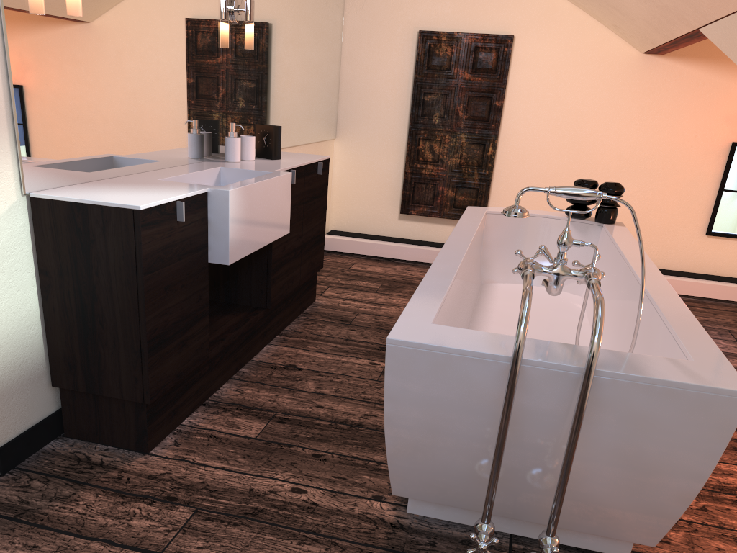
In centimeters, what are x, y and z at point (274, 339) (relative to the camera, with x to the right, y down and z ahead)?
(-47, 19, 318)

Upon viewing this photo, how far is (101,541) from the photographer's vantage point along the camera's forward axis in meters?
1.75

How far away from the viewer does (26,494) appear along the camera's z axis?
6.27ft

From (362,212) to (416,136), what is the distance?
0.72 metres

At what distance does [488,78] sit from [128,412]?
3.43 meters

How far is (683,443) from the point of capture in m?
1.47

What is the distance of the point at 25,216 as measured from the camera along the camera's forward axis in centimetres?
190

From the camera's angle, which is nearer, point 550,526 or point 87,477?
point 550,526

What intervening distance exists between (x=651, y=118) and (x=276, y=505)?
3731 millimetres

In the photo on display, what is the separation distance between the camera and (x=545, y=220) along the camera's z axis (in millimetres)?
3345

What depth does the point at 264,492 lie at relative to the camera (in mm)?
2006

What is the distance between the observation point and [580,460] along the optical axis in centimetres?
158

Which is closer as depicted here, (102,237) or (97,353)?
(102,237)

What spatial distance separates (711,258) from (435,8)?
8.60ft

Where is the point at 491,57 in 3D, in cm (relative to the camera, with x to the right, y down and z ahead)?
(84, -168, 438)

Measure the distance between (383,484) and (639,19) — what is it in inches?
113

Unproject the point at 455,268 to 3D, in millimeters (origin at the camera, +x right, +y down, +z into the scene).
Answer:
(296, -112, 2157)

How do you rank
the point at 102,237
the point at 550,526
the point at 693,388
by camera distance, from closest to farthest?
the point at 693,388 → the point at 550,526 → the point at 102,237

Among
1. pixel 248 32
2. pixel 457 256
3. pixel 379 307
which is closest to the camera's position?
pixel 457 256

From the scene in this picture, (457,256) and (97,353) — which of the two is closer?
(97,353)

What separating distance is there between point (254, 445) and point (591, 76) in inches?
137

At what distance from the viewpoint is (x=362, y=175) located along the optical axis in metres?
4.91

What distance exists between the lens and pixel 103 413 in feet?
7.00
